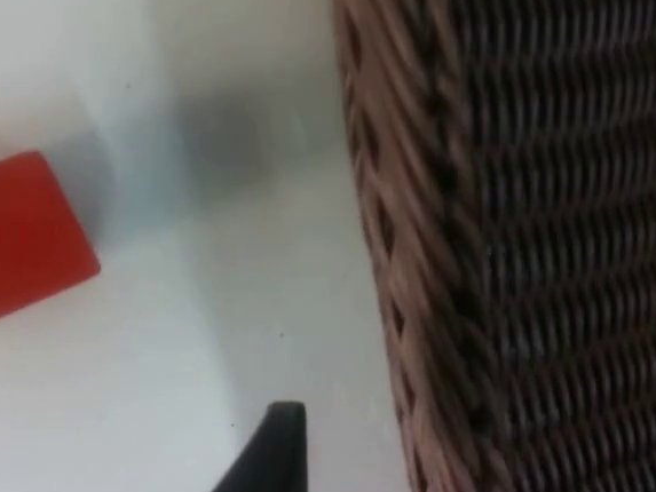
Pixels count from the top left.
(1) What's the camera's distance to pixel column 497, row 203? Round it. Spell it out.
Solution: Twenty-one centimetres.
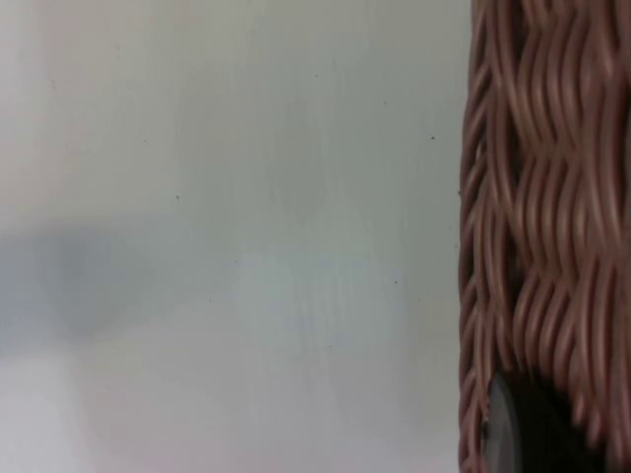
(2) What's the camera's distance to pixel column 46, row 121? Round it. Spell it out.
Solution: Nineteen centimetres.
